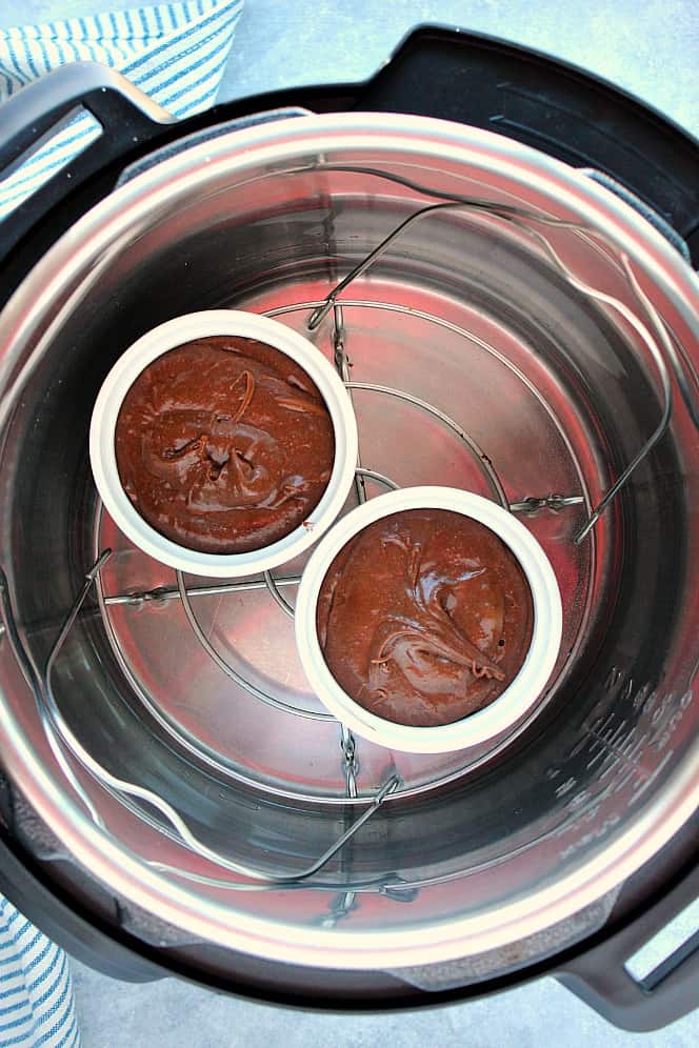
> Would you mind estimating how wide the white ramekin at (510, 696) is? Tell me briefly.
90 millimeters
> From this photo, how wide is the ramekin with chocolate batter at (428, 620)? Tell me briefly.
I'd put it at 90 millimeters.
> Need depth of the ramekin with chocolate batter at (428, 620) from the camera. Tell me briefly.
The camera is 384 millimeters from the ramekin with chocolate batter at (428, 620).
